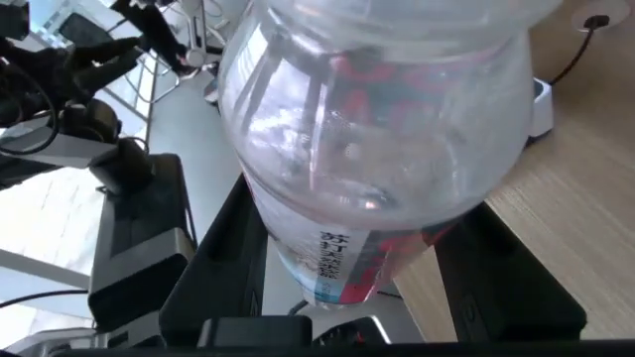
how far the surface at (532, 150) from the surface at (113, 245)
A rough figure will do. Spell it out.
sixty-seven centimetres
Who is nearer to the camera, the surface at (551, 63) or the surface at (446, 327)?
the surface at (446, 327)
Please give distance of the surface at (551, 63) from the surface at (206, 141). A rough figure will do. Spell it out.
two hundred twenty-four centimetres
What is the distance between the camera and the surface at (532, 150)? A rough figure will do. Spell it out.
thirty-eight centimetres
